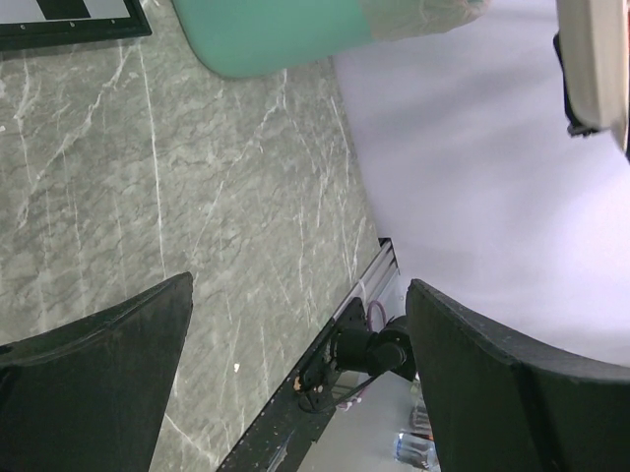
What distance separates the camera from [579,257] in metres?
0.658

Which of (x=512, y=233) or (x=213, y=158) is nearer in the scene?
(x=213, y=158)

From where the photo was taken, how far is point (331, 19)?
0.322 meters

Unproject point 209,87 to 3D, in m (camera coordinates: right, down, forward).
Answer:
(-0.115, -0.166, 0.421)

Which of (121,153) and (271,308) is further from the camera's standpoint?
(271,308)

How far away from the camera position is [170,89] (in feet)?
1.242

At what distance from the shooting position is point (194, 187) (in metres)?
0.397

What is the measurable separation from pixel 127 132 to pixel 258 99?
196mm

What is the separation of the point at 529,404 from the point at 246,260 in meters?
0.409

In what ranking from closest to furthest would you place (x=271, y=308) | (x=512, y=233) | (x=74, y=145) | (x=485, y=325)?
(x=485, y=325) < (x=74, y=145) < (x=271, y=308) < (x=512, y=233)

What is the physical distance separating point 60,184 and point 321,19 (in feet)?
0.817

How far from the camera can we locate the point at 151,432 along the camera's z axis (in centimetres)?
11.3

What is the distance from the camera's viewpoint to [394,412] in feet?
2.600

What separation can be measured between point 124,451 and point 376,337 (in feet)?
1.541

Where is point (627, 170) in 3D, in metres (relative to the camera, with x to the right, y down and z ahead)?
(0.470, -0.102, 0.571)

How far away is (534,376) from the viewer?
0.063m

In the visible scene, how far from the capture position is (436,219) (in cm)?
74.8
